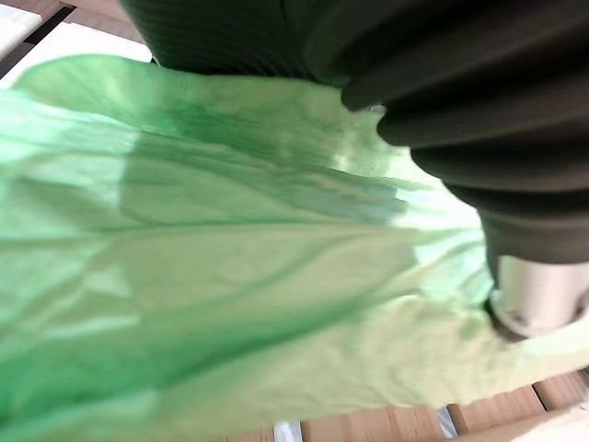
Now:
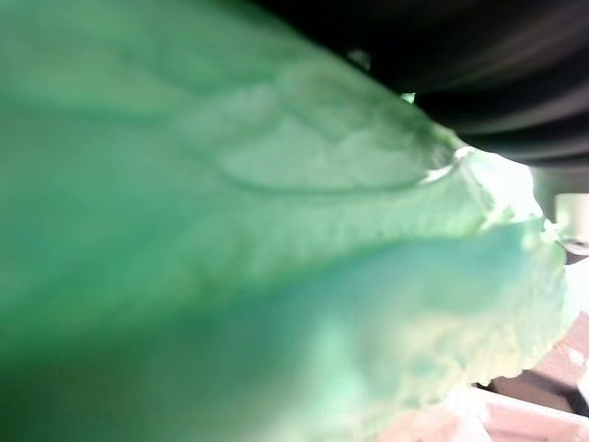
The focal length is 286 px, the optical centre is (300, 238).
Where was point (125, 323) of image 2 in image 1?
out of view
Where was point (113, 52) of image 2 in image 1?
out of view
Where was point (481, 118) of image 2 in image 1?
on the gripper
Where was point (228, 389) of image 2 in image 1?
out of view
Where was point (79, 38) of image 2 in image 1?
out of view
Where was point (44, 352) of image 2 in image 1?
out of view
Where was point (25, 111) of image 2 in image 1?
out of view
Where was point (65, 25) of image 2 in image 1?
out of view
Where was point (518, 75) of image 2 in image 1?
on the gripper
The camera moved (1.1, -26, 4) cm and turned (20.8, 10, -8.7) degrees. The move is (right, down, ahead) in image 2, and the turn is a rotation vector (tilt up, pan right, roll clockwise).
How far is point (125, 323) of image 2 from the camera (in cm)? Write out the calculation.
Match in image 1: out of view, so can't triangulate
Depth ≈ 6.2 cm
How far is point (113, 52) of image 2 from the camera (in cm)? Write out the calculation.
Match in image 1: out of view, so can't triangulate
Depth ≈ 6.2 cm
